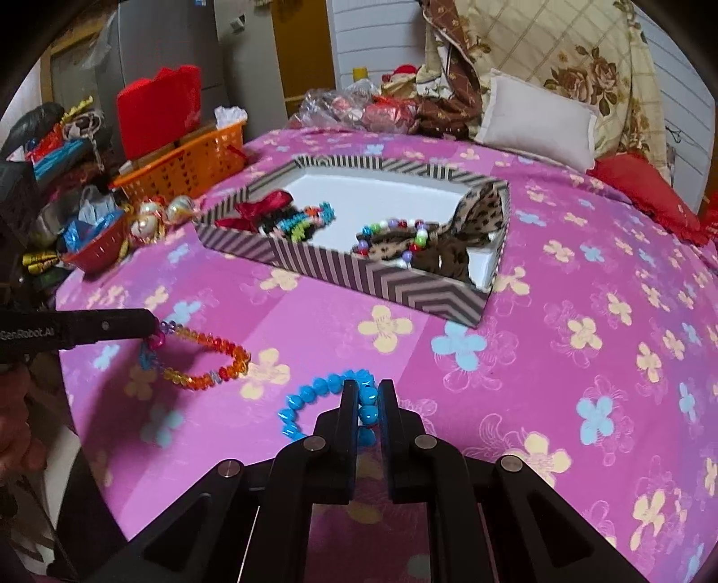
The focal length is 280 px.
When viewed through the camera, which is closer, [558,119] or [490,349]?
[490,349]

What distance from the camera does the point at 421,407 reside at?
15.2 centimetres

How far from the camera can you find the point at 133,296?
256mm

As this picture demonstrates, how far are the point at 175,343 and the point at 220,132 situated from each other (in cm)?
47.2

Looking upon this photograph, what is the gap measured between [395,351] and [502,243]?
11.8cm

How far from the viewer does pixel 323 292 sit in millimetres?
223

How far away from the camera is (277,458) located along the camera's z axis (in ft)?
0.23

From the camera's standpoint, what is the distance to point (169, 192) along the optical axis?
15.40 inches

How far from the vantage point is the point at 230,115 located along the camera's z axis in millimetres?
447

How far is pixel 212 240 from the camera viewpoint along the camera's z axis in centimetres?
27.6

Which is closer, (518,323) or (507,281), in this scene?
(518,323)

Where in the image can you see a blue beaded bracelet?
(310,398)

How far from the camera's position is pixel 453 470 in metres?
0.06

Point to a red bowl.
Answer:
[98, 250]

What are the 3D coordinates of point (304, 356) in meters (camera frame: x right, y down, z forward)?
(-0.038, 0.026, 0.183)

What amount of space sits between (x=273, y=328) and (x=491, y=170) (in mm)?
429

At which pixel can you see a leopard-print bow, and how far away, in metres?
(466,224), 0.226 metres

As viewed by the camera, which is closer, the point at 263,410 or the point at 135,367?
the point at 263,410

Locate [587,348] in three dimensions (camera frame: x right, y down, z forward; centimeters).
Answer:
(17.6, 2.3, 16.1)

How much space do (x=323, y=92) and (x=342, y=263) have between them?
0.93 m
